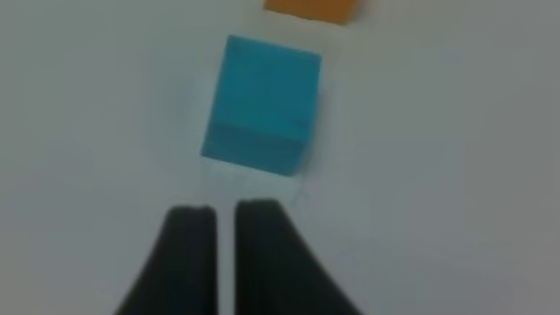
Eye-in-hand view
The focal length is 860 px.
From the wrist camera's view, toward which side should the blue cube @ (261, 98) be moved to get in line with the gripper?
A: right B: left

B

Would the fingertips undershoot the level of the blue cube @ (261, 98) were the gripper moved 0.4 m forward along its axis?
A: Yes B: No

B

